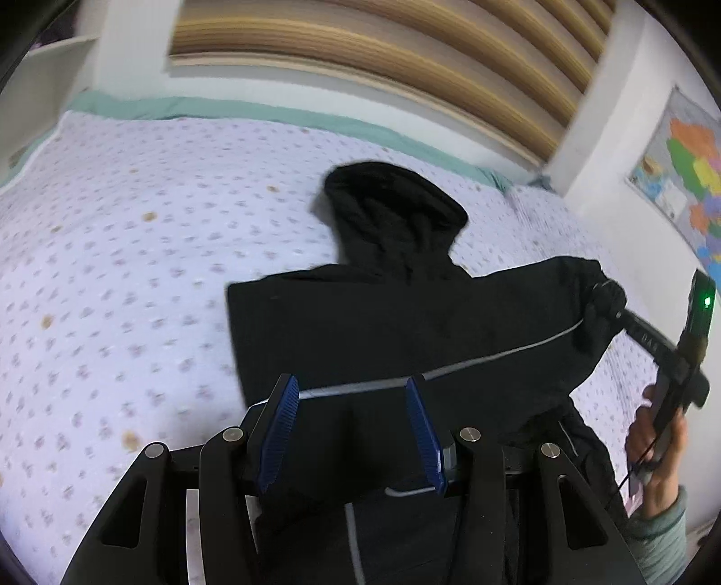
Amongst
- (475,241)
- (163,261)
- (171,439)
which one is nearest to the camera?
(171,439)

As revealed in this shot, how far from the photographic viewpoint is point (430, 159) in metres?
0.726

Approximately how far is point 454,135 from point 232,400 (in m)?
0.903

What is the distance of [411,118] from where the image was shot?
2.170 feet

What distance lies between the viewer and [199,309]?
0.938 ft

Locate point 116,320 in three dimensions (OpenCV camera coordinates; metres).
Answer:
(-0.274, 0.019, 0.233)

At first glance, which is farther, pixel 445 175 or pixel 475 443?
pixel 445 175

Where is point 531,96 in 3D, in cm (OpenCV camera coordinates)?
(56.4, -66.2, 55.9)

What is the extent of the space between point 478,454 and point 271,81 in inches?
30.94

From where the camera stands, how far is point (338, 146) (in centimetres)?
58.3

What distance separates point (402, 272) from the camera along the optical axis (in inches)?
14.66

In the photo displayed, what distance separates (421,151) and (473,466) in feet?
2.751

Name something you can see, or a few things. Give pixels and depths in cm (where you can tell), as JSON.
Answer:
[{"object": "black hooded jacket", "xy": [397, 310]}, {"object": "map", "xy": [680, 171]}, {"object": "white dotted quilt", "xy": [134, 269], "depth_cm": 27.1}]

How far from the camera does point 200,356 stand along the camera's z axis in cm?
25.3

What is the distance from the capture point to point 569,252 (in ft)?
2.224

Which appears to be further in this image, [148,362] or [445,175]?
[445,175]

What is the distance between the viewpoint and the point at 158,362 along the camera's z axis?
231 millimetres

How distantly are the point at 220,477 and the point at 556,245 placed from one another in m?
0.961
